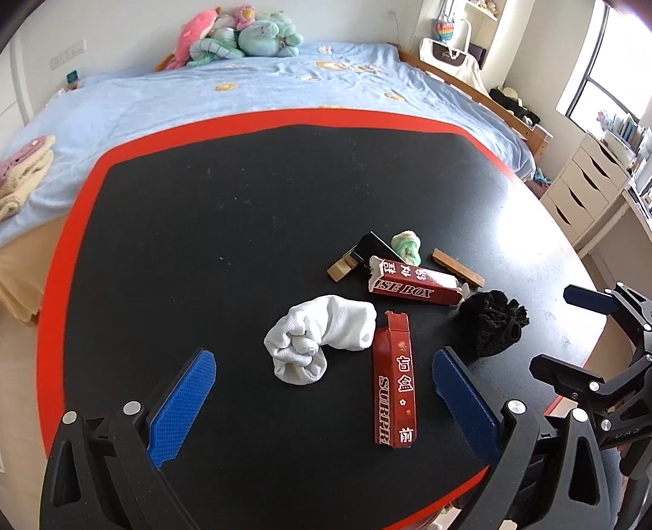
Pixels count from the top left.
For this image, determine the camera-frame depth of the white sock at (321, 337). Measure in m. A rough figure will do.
0.15m
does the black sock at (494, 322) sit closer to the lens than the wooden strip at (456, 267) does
yes
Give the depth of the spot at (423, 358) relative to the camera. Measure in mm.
179mm
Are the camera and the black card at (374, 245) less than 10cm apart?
no
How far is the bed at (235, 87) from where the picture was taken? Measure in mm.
614mm
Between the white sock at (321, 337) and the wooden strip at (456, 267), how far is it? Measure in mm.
157mm
